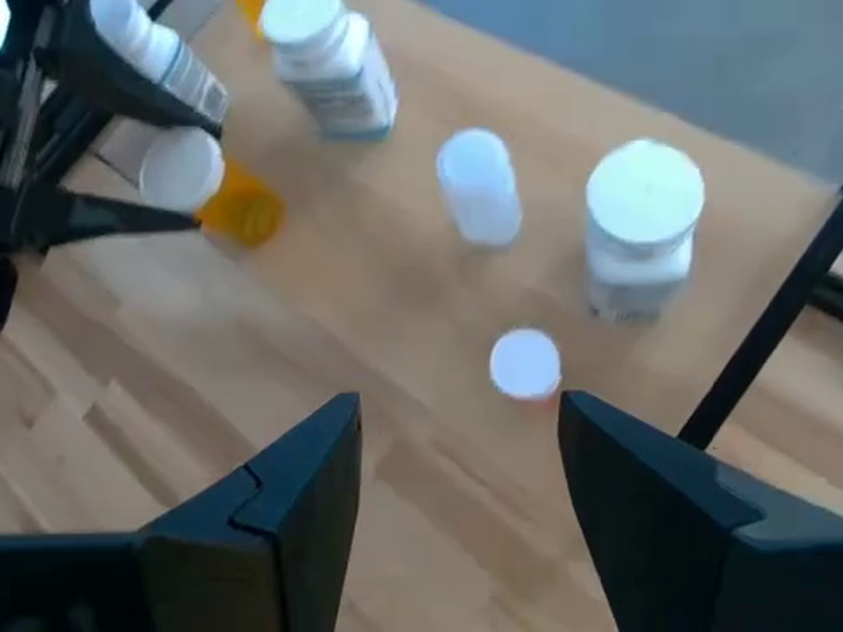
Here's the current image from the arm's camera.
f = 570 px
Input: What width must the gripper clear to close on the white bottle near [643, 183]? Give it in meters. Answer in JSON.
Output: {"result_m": 0.03}
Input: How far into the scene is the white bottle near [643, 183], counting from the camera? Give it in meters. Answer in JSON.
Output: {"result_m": 0.20}
